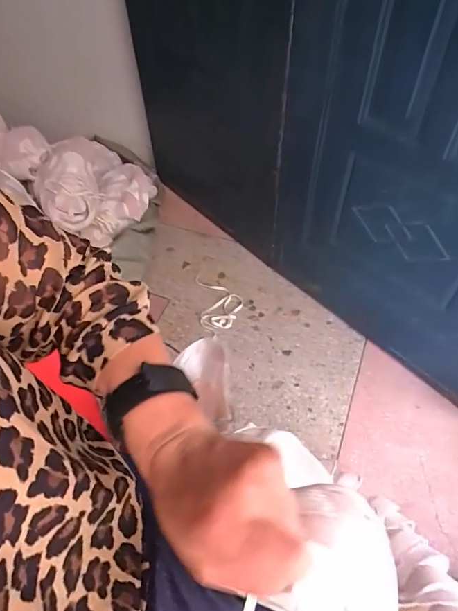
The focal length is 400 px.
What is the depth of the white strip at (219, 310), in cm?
113.5
